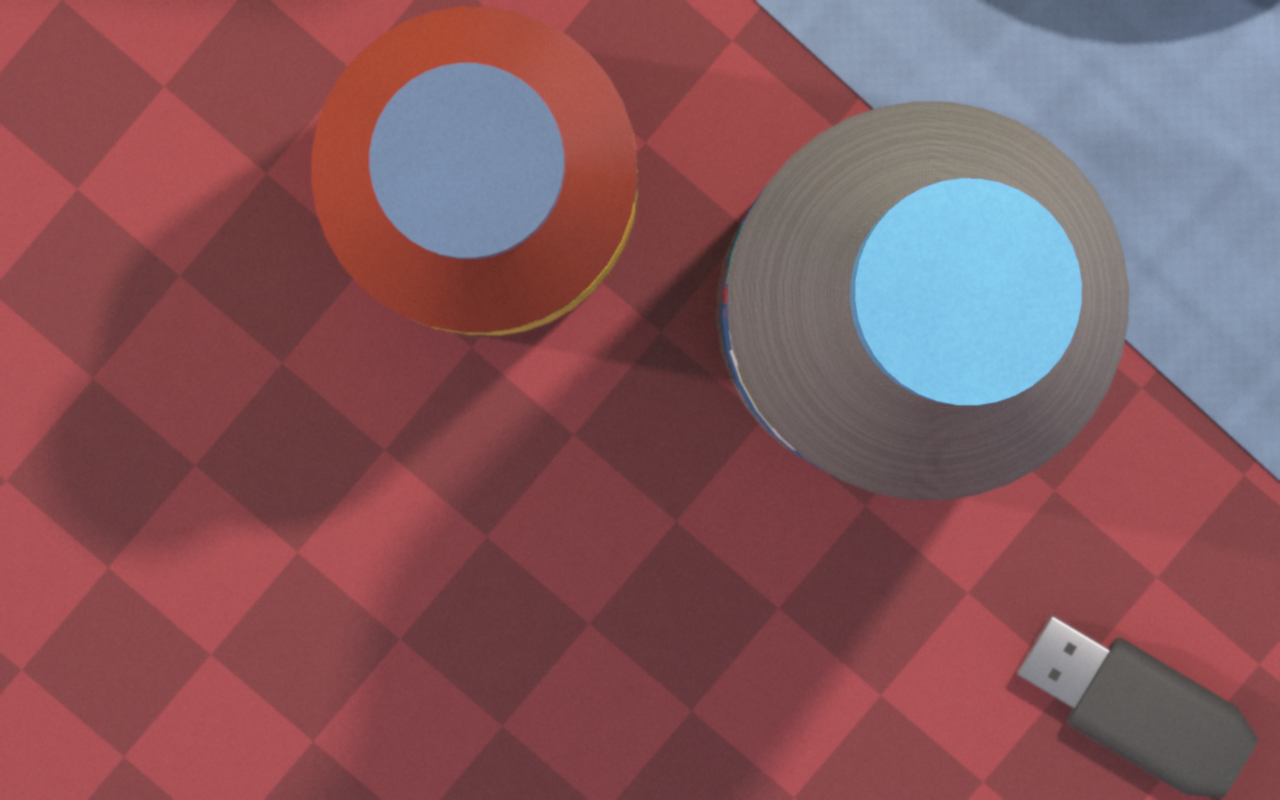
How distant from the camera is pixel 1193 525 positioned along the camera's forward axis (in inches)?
36.23

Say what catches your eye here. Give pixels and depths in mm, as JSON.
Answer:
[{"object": "plug", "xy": [1142, 709], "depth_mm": 912}]

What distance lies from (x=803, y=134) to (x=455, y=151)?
13.2 centimetres

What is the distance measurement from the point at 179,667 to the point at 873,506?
0.13 metres

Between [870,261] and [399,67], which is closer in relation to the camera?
[870,261]

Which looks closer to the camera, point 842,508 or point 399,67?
point 399,67

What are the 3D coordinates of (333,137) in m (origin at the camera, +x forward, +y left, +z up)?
(0.832, 0.049, 0.042)

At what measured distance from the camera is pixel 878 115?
777 millimetres

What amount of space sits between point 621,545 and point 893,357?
237 millimetres

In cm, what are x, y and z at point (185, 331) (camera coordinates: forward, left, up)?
(92.0, 8.0, 1.2)

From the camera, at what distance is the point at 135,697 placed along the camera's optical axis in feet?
3.02

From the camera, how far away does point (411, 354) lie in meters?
0.92

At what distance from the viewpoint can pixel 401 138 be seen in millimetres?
801

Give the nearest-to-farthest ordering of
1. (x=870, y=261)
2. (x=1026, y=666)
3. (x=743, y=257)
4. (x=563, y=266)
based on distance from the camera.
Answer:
(x=870, y=261) → (x=743, y=257) → (x=563, y=266) → (x=1026, y=666)

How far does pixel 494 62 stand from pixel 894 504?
0.460 feet

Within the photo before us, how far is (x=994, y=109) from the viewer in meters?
0.92

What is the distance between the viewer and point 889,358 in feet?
2.26

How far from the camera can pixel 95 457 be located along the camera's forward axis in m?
0.92
